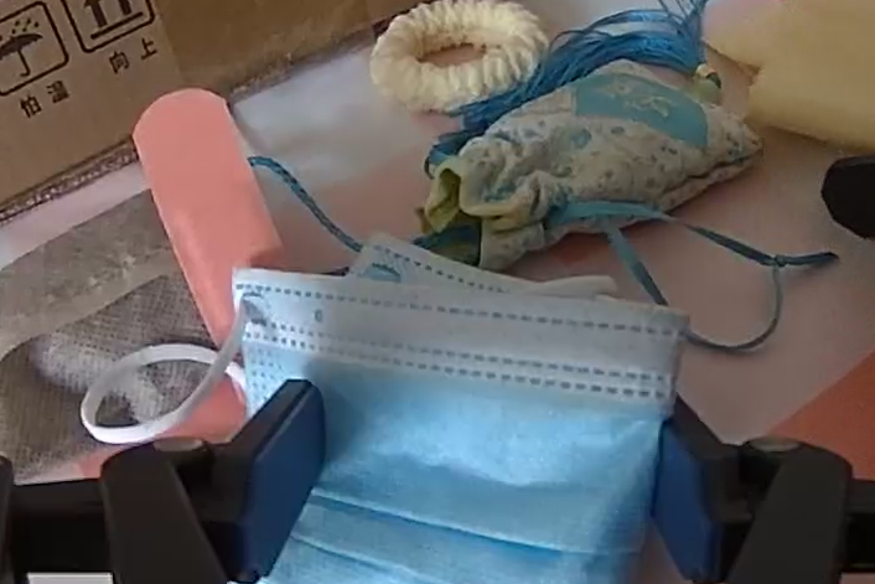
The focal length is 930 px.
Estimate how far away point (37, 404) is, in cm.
16.5
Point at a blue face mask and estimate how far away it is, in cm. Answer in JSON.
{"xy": [492, 415], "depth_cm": 13.1}
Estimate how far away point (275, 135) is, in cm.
24.0
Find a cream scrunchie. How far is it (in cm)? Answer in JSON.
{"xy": [492, 24], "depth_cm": 25.0}
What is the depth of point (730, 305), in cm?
18.5
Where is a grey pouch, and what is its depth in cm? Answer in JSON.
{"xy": [10, 360], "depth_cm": 16.5}
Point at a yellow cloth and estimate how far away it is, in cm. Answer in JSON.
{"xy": [844, 63], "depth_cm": 20.8}
